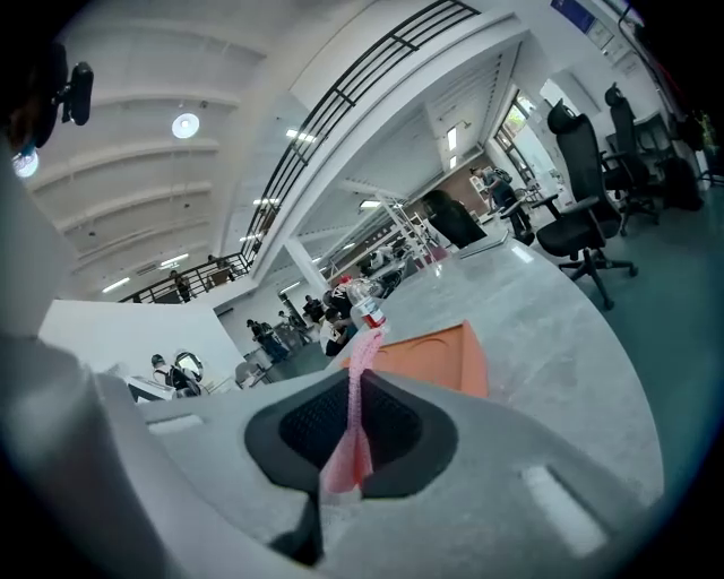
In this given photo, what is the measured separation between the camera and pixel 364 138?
1910mm

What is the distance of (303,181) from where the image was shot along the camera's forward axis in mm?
2544

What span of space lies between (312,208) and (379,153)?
5.397ft

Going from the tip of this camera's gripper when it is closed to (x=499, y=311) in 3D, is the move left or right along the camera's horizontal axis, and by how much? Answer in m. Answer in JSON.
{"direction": "right", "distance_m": 0.286}

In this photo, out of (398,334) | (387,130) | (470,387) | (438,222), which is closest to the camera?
(470,387)

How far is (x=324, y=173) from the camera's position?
7.909 feet

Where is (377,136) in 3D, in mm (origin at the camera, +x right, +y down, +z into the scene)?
(266, -2078, 1925)

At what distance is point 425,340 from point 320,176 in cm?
296.5

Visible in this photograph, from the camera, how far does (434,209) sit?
3.823ft

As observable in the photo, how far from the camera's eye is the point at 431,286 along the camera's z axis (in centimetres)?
67.2

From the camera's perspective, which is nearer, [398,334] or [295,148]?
[398,334]

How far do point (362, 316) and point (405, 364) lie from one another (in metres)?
0.309

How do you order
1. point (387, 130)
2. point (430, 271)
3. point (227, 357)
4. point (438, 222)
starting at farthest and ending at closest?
point (227, 357) > point (387, 130) > point (438, 222) > point (430, 271)

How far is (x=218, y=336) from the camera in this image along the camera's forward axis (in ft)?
8.356

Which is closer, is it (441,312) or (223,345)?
(441,312)

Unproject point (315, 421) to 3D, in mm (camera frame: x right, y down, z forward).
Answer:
(-20, 63, 65)

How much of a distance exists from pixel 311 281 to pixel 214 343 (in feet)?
7.273

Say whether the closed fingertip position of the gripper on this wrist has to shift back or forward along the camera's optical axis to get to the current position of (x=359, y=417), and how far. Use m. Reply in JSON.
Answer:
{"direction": "back", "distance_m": 0.019}

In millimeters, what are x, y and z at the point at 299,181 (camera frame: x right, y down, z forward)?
(-1009, -1782, 2581)

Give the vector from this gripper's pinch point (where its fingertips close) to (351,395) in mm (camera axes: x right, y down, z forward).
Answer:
(3, 14, -13)

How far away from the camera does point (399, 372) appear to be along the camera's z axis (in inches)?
8.72

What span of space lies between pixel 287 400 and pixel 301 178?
3.233 meters

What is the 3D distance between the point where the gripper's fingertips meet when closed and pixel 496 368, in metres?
0.226

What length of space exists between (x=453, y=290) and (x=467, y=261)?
236 mm

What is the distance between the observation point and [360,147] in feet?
6.581

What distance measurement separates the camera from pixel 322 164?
2.338 metres

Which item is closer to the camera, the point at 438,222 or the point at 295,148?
the point at 438,222
